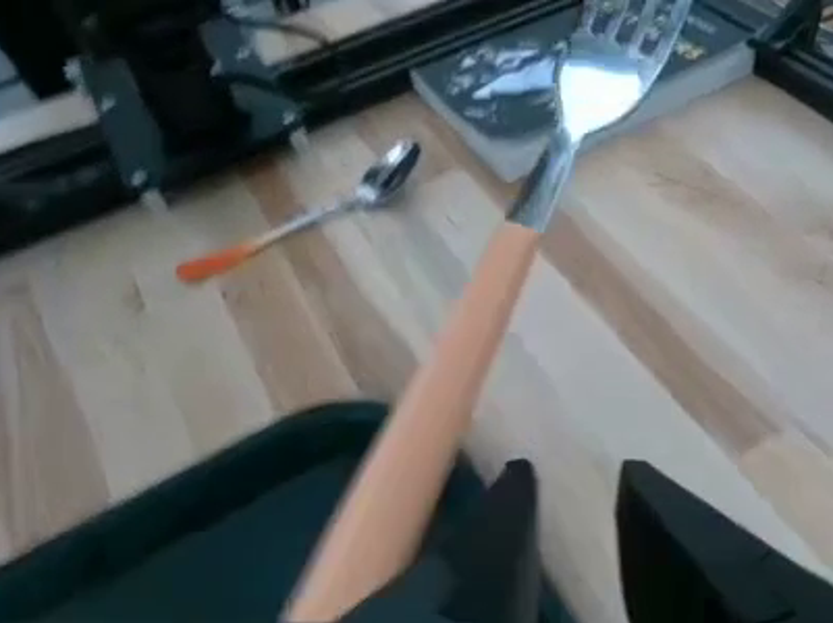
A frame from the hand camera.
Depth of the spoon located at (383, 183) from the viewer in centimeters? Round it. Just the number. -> 45
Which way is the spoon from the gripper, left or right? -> left
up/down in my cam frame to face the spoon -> up
